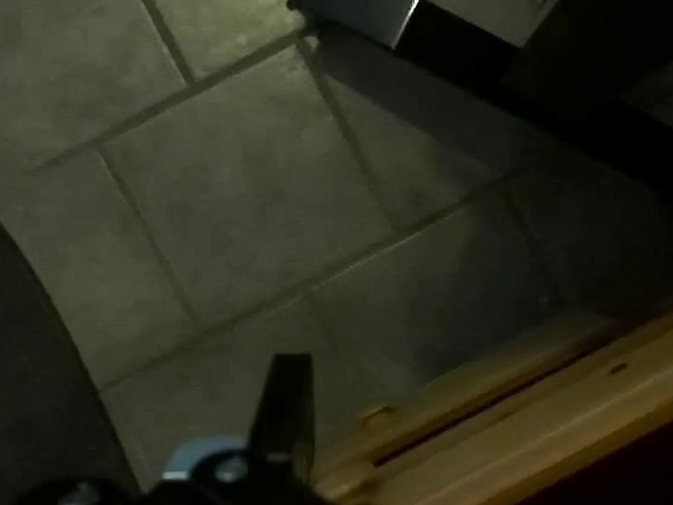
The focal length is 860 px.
How far into the scene is point (x=223, y=401), counting from the camera?
A: 122 centimeters
B: 62 centimeters
Answer: A
Find the distance between point (x=617, y=183) and the camera.
A: 67 centimeters
B: 118 centimeters
Answer: B
Kindly provide the distance between point (x=423, y=169) and point (x=44, y=291).
A: 28 centimeters
B: 114 centimeters
C: 232 centimeters
D: 56 centimeters
Answer: D
By what amount is point (x=423, y=169) deeper than point (x=534, y=483)?
A: 144 centimeters
B: 77 centimeters
C: 42 centimeters
Answer: B
the depth at point (x=44, y=291)?
A: 40 centimeters
B: 71 centimeters
C: 23 centimeters
D: 124 centimeters
Answer: D
For this image, determine the depth of point (x=126, y=157).
A: 124 centimeters
B: 26 centimeters
C: 57 centimeters
Answer: A
distance from camera to point (x=112, y=106)?
A: 528 centimeters
B: 124 centimeters
C: 1092 centimeters
D: 256 centimeters
Answer: B
